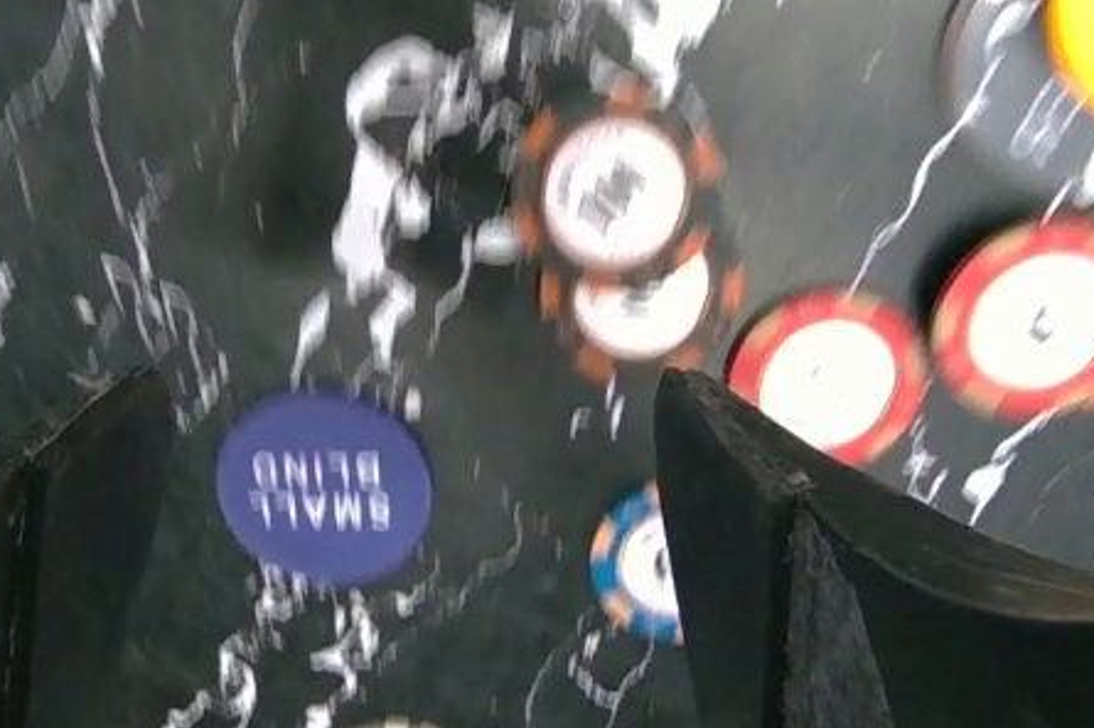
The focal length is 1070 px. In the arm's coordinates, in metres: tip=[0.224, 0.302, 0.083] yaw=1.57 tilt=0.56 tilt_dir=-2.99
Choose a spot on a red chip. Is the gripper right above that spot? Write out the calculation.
Red chip: pixel (1048, 311)
Going straight down, the gripper lands at: (451, 246)
Gap right in the picture ≈ 0.115 m
Gap up in the picture ≈ -0.008 m
Picture right, in the arm's axes = (cos(yaw), sin(yaw)) = (cos(1.57), sin(1.57)) = (0.001, 1.000)
Picture up, in the arm's axes = (-sin(yaw), cos(yaw)) = (-1.000, 0.001)
Move = gap right × picture right + gap up × picture up = 0.115 × (0.001, 1.000) + (-0.008) × (-1.000, 0.001) = (0.008, 0.115) m
New position = tip + move = (0.224, 0.302) + (0.008, 0.115) = (0.232, 0.417) m
Length of the move = √(0.008² + 0.115²) = 0.115 m
Lined up (within 0.02 m)? 0.115 ≥ 0.02, so no
